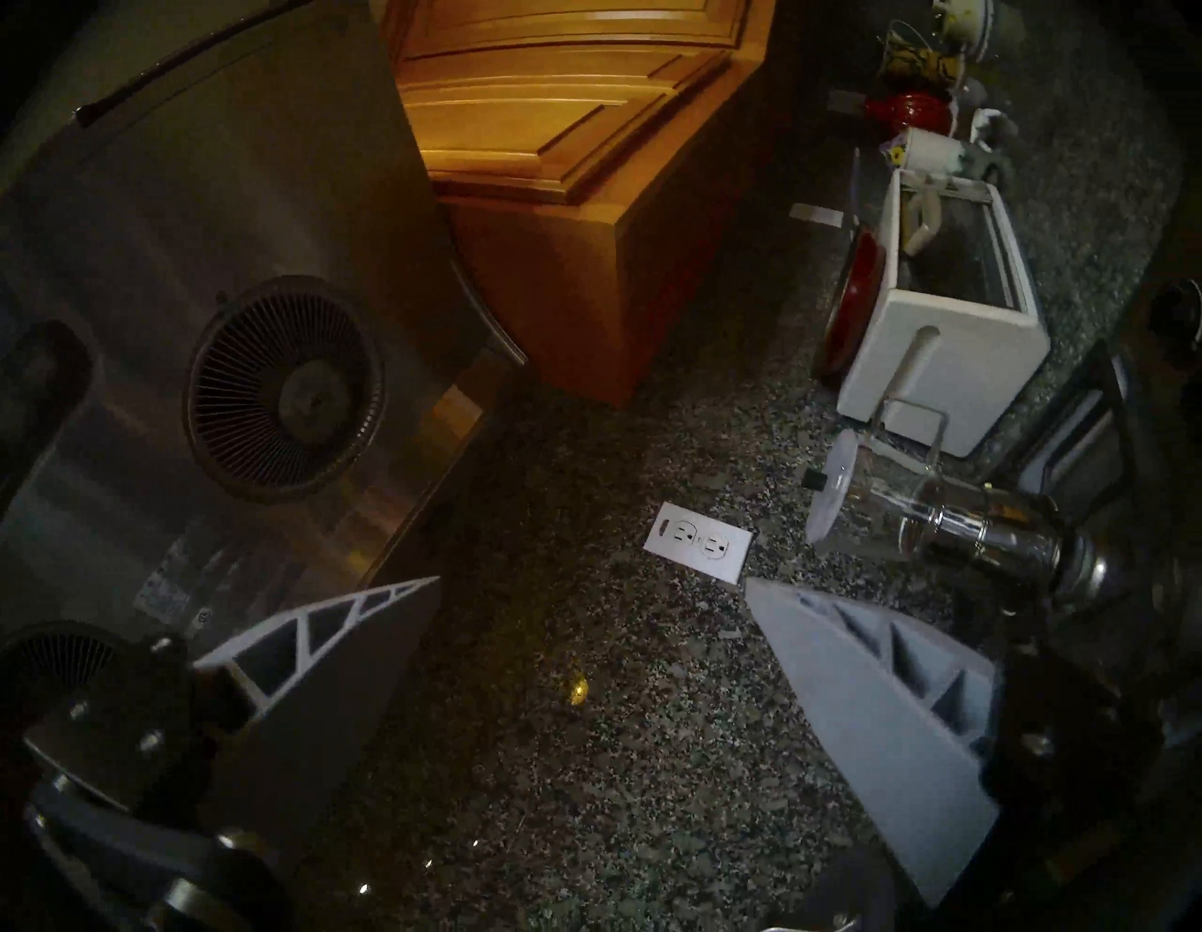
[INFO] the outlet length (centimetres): 11.4
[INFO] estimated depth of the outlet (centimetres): 53.3
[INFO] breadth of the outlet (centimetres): 6.6
